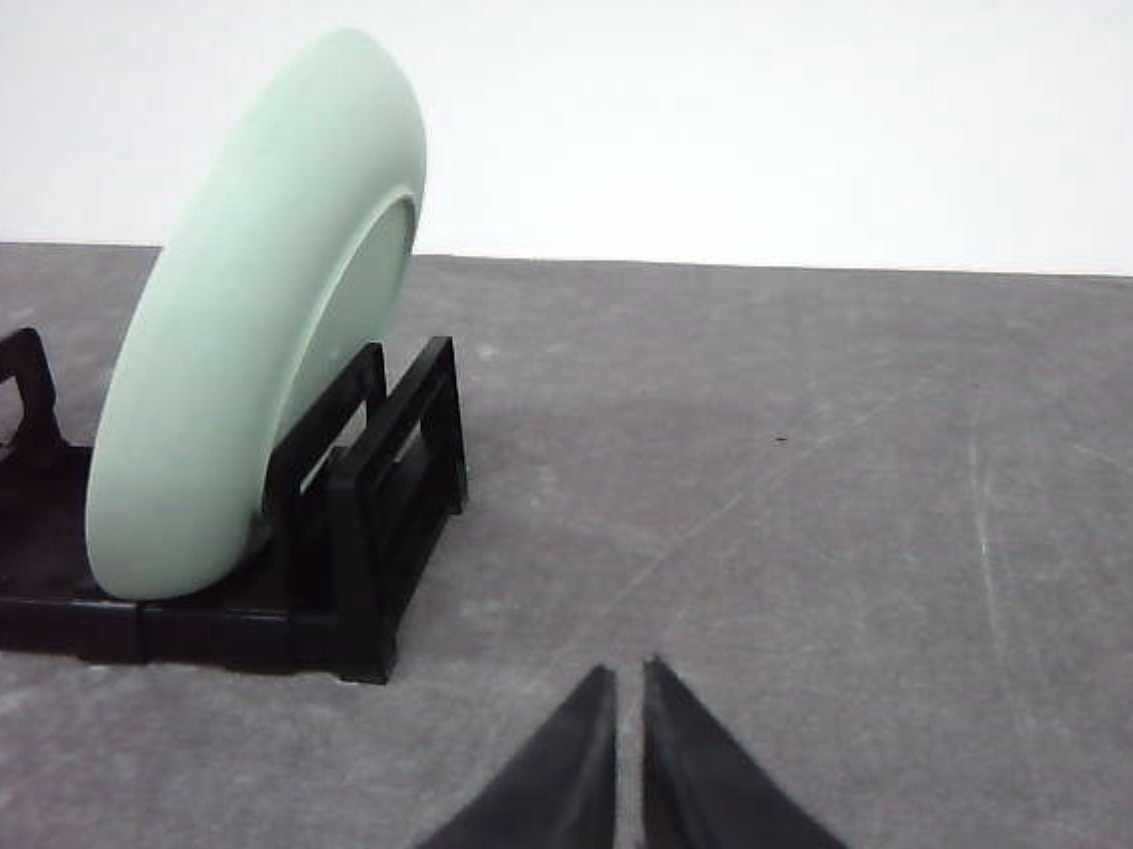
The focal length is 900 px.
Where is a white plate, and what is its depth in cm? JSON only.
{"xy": [279, 271], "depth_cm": 22.6}
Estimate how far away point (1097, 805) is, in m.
0.260
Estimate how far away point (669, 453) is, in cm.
43.4
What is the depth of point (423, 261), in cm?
68.0
